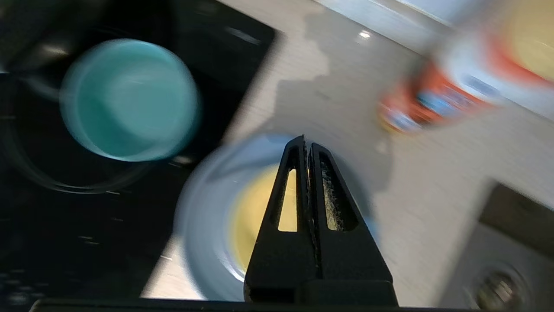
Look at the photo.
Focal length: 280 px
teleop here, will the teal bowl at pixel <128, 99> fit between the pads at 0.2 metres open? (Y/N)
Y

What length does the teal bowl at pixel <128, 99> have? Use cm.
15.8 centimetres

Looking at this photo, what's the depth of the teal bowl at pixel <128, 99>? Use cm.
28.9 centimetres

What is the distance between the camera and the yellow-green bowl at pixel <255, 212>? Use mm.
289 millimetres

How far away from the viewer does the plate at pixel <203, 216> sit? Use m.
0.293 metres

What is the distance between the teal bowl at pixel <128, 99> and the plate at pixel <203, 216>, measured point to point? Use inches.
5.6 inches

